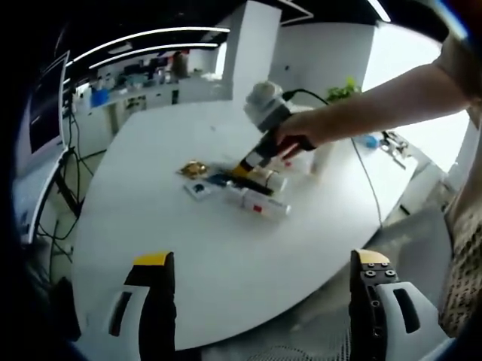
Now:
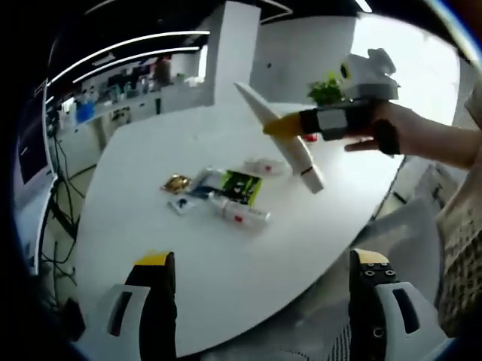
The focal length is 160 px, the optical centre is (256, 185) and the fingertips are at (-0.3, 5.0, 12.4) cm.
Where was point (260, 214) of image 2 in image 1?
[281, 206]
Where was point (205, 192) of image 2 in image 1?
[222, 180]
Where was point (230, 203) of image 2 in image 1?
[250, 192]
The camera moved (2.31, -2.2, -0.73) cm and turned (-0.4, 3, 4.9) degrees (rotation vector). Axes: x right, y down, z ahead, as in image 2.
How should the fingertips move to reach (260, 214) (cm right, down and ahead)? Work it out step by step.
In image 1: (281, 206)
Lens distortion: small
Corrected for the turn = (281, 206) rotated by (0.4, -3, -4.9) degrees = (274, 203)
Parallax in x = 274 − 260 = 14 px
Pixels from centre = 274 − 256 = 18 px
Depth = (focal length × move right − pixels from centre × move ahead) ÷ parallax = (160 × 2.31 − 18 × (-0.73)) ÷ 14 = (369.6 − (-13.14)) ÷ 14 = 382.74 ÷ 14 = 27.3 cm
Right of the camera ≈ 0.8 cm
Down from the camera ≈ 5.1 cm
Offset = (right, down, depth) − fingertips = (0.8, 5.1, 27.3) − (-0.3, 5.0, 12.4) = (1.1, 0.1, 14.9) cm
If I closed now, would that point be between the fingertips? no
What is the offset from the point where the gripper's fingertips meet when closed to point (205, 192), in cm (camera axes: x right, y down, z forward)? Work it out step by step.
In image 1: (222, 180)
Lens distortion: small
Corrected for the turn = (222, 180) rotated by (0.4, -3, -4.9) degrees = (213, 182)
Parallax in y = 182 − 192 = -10 px
Pixels from centre = 182 − 185 = -3 px
Depth = (focal length × move down − pixels from centre × move ahead) ÷ parallax = (160 × (-2.2) − (-3) × (-0.73)) ÷ (-10) = (-352 − 2.19) ÷ (-10) = -354.19 ÷ (-10) = 35.4 cm
Right of the camera ≈ -11.7 cm
Down from the camera ≈ 1.6 cm
Offset = (right, down, depth) − fingertips = (-11.7, 1.6, 35.4) − (-0.3, 5.0, 12.4) = (-11.4, -3.4, 23.0) cm
If I closed now, would that point be between the fingertips? no
